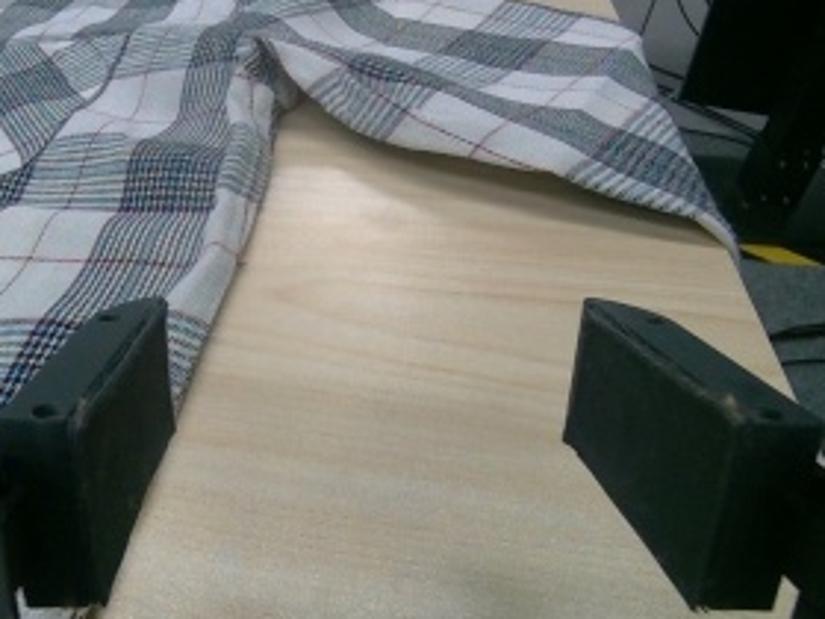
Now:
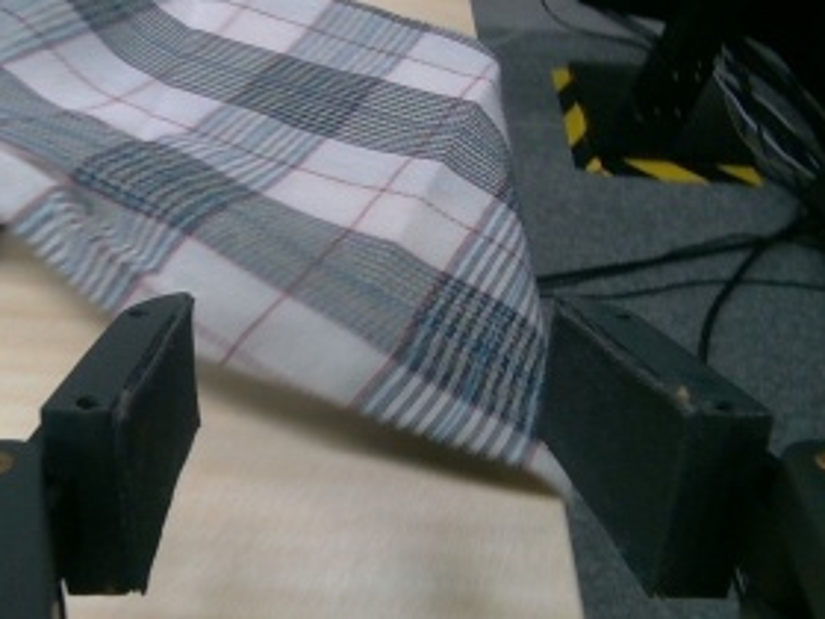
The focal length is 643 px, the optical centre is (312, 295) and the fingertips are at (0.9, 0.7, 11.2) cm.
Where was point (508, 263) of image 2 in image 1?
[666, 131]
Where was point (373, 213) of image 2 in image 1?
[560, 98]
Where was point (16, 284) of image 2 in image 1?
[300, 140]
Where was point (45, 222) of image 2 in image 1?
[334, 87]
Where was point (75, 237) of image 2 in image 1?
[356, 92]
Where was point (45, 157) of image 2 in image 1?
[330, 54]
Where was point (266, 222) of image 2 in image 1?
[486, 94]
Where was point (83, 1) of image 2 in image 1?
out of view
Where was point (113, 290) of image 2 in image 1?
[388, 118]
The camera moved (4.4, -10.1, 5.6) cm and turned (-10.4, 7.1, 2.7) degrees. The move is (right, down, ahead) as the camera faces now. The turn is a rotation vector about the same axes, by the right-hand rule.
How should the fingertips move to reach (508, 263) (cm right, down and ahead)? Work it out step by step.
Same point in image 1: (666, 131)
Lens distortion: small
Without the rotation = (666, 131) rotated by (10.4, -7.1, -2.7) degrees = (577, -2)
Parallax in y = -2 − 263 = -265 px
Pixels from centre = -2 − 295 = -297 px
Depth = (focal length × move down − pixels from centre × move ahead) ÷ parallax = (643 × (-10.1) − (-297) × 5.6) ÷ (-265) = (-6494.3 − (-1663.2)) ÷ (-265) = -4831.1 ÷ (-265) = 18.2 cm
Right of the camera = (x − centre x) × depth ÷ focal length = (508 − 312) × 18.2 ÷ 643 = 5.5 cm
Down from the camera = (y − centre y) × depth ÷ focal length = (263 − 295) × 18.2 ÷ 643 = -0.9 cm
From the fingertips = (right, down, depth) − fingertips = (5.5, -0.9, 18.2) − (0.9, 0.7, 11.2) = (4.6, -1.6, 7.0) cm
If I closed now, would that point be between the fingertips? no
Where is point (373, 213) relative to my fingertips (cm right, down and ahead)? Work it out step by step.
Same point in image 1: (560, 98)
Lens distortion: small
Without the rotation = (560, 98) rotated by (10.4, -7.1, -2.7) degrees = (475, -38)
Parallax in y = -38 − 213 = -251 px
Pixels from centre = -38 − 295 = -333 px
Depth = (focal length × move down − pixels from centre × move ahead) ÷ parallax = (643 × (-10.1) − (-333) × 5.6) ÷ (-251) = (-6494.3 − (-1864.8)) ÷ (-251) = -4629.5 ÷ (-251) = 18.4 cm
Right of the camera = (x − centre x) × depth ÷ focal length = (373 − 312) × 18.4 ÷ 643 = 1.7 cm
Down from the camera = (y − centre y) × depth ÷ focal length = (213 − 295) × 18.4 ÷ 643 = -2.3 cm
From the fingertips = (right, down, depth) − fingertips = (1.7, -2.3, 18.4) − (0.9, 0.7, 11.2) = (0.8, -3.0, 7.2) cm
If I closed now, would that point be between the fingertips? no
